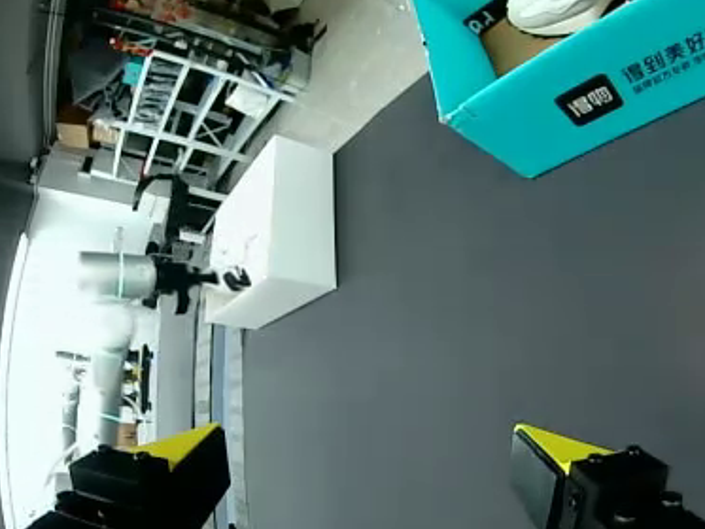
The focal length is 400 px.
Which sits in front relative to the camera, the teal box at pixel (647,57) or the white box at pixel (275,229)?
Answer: teal box
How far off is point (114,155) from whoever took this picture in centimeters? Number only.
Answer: 427.2
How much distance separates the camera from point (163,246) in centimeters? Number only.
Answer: 340.9
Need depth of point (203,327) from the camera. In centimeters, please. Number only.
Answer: 150.1
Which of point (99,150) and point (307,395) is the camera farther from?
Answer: point (99,150)
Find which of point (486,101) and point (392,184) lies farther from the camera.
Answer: point (392,184)
